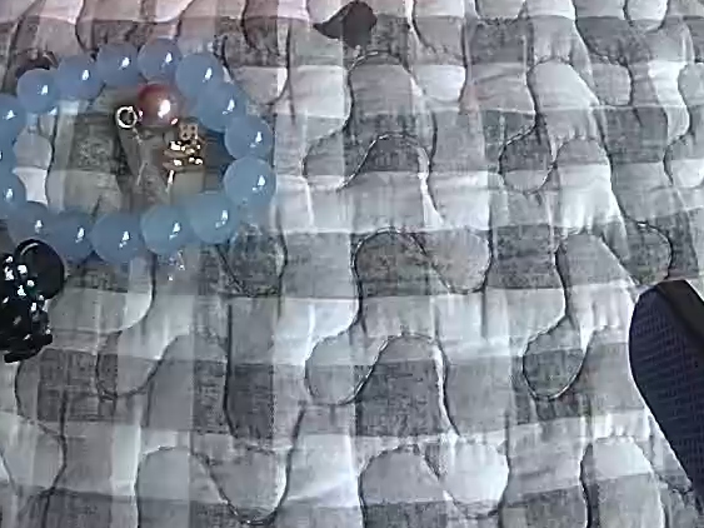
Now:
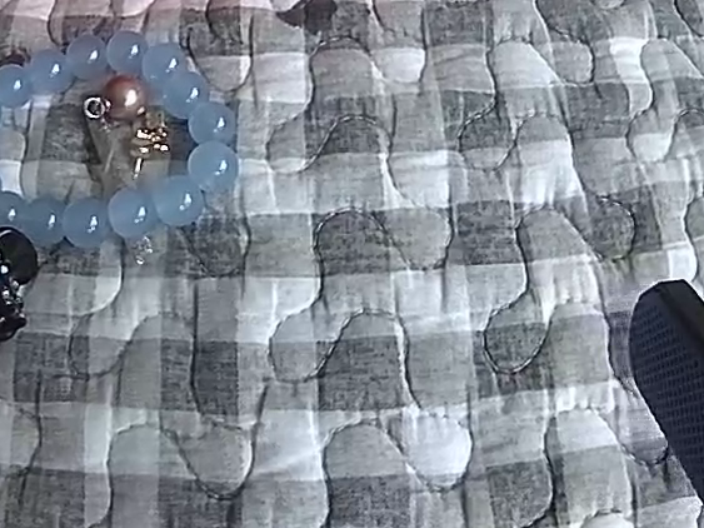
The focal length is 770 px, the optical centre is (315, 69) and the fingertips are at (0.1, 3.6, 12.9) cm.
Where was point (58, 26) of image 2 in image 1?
[87, 31]
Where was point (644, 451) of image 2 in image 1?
[676, 478]
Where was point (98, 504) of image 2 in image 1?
out of view
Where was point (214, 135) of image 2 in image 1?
[251, 150]
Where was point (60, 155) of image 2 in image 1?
[89, 165]
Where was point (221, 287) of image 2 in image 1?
[257, 307]
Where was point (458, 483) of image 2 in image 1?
[495, 510]
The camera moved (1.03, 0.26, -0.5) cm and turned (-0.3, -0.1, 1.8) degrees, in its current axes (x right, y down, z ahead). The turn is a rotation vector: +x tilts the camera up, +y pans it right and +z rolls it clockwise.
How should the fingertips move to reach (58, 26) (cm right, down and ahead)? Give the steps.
Match in image 1: (87, 31)
Lens distortion: too large to triangulate
Depth by eye ≈ 21.4 cm
Right of the camera ≈ -7.4 cm
Down from the camera ≈ -1.2 cm
From the fingertips = (right, down, depth) - fingertips = (-7.4, -1.2, 21.4) - (0.1, 3.6, 12.9) = (-7.5, -4.8, 8.5) cm
Would the fingertips close on that exact spot? no
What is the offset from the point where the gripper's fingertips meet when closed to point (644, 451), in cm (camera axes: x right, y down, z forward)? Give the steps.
Match in image 1: (676, 478)
Lens distortion: too large to triangulate
Depth by eye ≈ 14.5 cm
Right of the camera ≈ 7.3 cm
Down from the camera ≈ 8.5 cm
From the fingertips = (right, down, depth) - fingertips = (7.3, 8.5, 14.5) - (0.1, 3.6, 12.9) = (7.2, 4.9, 1.6) cm
Would the fingertips close on that exact spot? no
